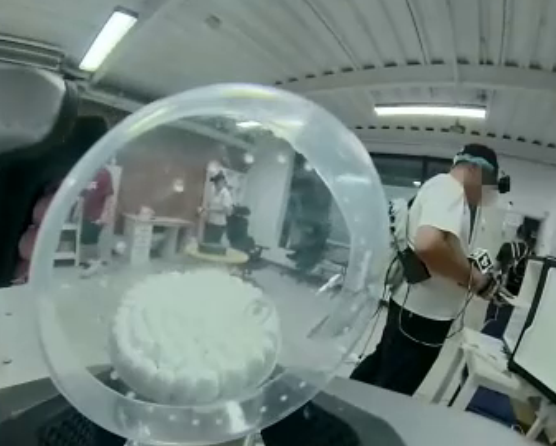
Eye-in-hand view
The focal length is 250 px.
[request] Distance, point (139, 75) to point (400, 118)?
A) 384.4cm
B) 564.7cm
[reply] A
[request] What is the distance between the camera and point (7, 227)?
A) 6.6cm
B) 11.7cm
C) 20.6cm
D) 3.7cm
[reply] A
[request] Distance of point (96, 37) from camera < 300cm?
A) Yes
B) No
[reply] A
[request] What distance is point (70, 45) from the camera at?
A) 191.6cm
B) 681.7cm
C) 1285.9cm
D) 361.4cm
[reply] A
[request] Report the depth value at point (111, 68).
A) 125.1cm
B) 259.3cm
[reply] B
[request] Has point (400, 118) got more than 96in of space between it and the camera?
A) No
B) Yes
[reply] B
